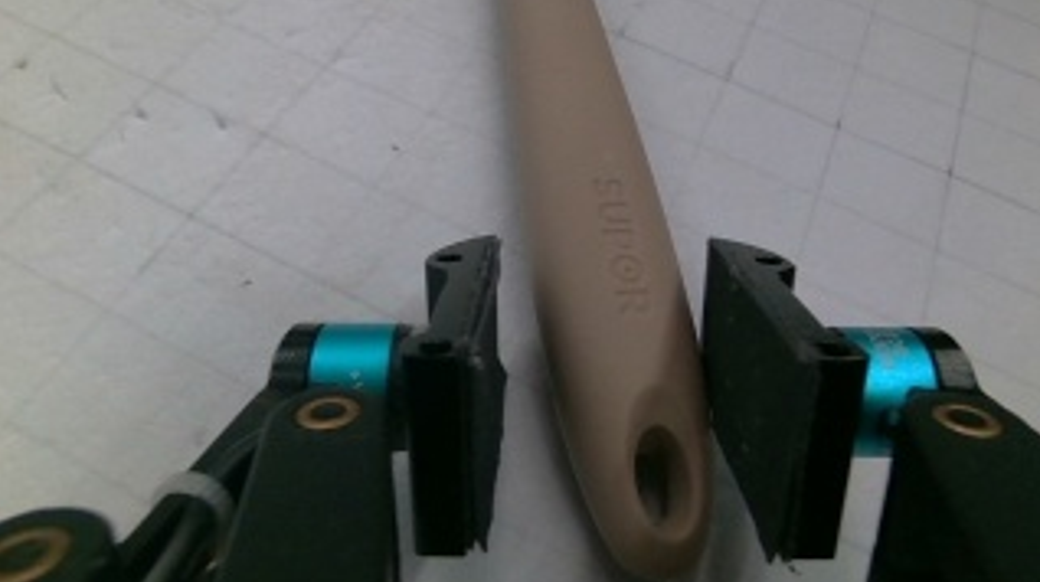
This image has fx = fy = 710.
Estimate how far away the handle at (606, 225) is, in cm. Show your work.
Real size ≈ 1.9 cm
Edge pixels: (528, 237), (667, 216)
Size in pixels = √((667 − 528)² + (237 − 216)²) = 141 px
Depth = focal length × real size / size in pixels = 710 × 1.9 / 141 = 9.6 cm
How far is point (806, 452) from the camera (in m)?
0.069
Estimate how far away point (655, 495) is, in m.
0.084
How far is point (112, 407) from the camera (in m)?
0.101
